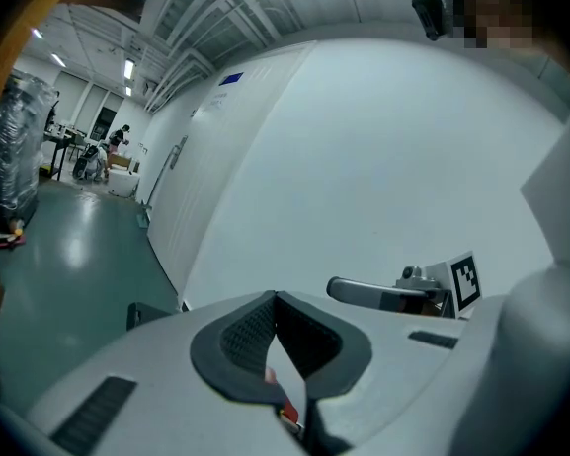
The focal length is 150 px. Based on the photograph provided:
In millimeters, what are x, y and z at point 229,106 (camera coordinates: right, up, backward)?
(-392, 886, -847)

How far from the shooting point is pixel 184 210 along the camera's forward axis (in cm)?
91.4

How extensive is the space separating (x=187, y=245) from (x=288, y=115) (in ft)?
3.156

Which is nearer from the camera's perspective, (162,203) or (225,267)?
(225,267)

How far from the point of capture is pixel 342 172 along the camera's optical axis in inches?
19.31

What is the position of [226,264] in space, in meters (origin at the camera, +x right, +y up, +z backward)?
(-0.278, -0.176, -0.676)

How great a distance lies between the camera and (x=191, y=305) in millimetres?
794

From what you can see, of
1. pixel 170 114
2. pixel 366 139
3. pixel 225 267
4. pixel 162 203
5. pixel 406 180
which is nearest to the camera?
pixel 406 180

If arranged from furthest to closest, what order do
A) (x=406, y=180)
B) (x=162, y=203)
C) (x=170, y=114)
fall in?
(x=170, y=114) → (x=162, y=203) → (x=406, y=180)

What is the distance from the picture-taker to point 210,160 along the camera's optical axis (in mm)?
835

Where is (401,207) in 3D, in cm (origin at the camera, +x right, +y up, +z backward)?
(36.3, 5.9, -40.0)

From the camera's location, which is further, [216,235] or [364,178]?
[216,235]

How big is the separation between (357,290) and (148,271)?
4.727 feet

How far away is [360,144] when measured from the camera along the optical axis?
46.8 cm

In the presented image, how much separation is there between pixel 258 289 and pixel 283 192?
1.341 feet

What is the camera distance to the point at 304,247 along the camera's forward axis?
0.523m

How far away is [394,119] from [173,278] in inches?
61.60

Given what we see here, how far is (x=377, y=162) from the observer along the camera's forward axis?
439 mm

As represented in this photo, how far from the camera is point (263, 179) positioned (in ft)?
2.081

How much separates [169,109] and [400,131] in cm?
389.7

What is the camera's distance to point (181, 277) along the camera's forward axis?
87.2cm

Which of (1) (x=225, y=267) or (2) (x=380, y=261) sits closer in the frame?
(2) (x=380, y=261)

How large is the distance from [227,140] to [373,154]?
79.3 cm
